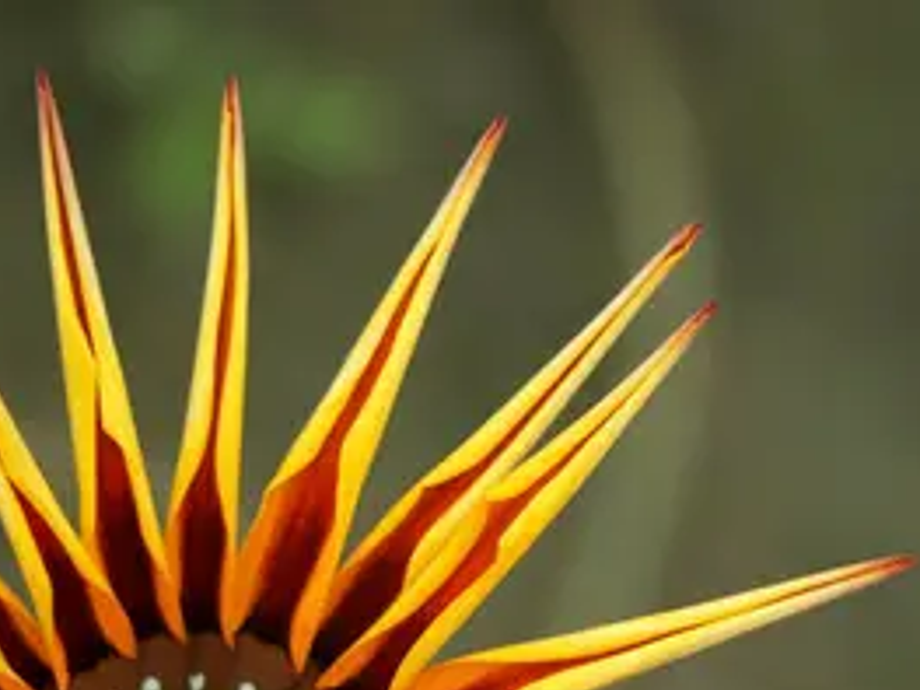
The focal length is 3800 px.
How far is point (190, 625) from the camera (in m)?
0.222
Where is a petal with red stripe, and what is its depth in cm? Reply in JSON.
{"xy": [96, 390], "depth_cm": 20.4}
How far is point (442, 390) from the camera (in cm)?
42.2
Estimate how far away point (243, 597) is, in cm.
21.8
